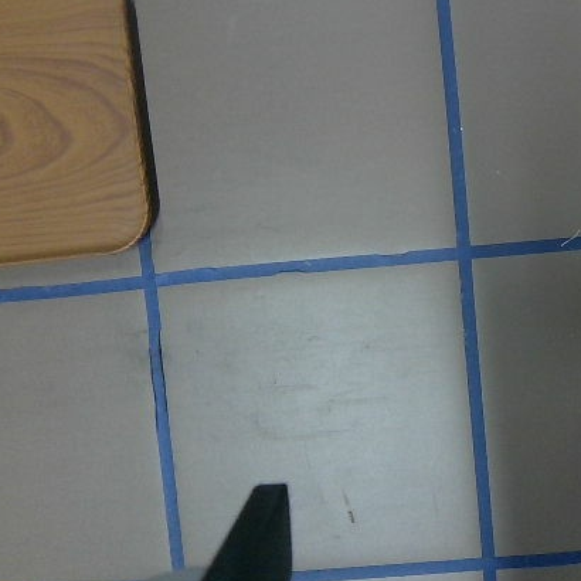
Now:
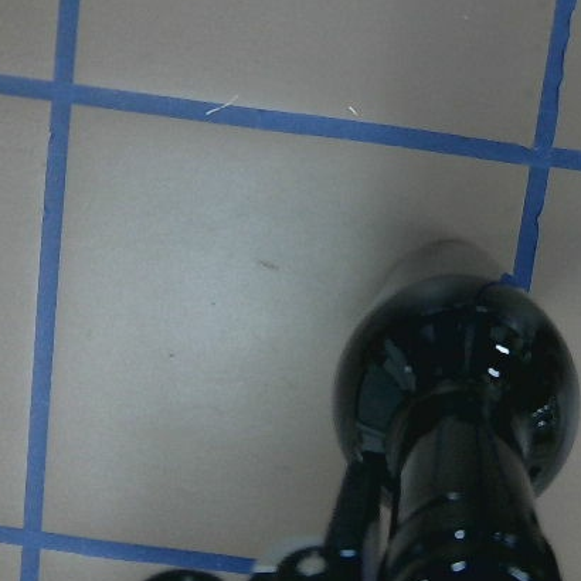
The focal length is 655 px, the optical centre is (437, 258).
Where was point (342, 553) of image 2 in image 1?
on the gripper
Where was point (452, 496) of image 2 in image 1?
moved
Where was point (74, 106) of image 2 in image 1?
[473, 262]
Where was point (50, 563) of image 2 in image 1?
[502, 578]
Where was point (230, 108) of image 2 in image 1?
[575, 239]
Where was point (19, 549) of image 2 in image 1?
[481, 573]
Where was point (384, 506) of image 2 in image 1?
on the gripper
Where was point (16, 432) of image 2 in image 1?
[467, 490]
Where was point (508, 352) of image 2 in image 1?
out of view
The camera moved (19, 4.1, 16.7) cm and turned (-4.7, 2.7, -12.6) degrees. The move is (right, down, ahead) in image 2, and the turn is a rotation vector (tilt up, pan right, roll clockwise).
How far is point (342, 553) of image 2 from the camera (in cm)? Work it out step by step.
In image 1: it moves with the camera, so can't triangulate
Estimated depth: about 11.3 cm
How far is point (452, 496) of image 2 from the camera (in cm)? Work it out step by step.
In image 1: it moved, so can't triangulate
Estimated depth: about 12.1 cm
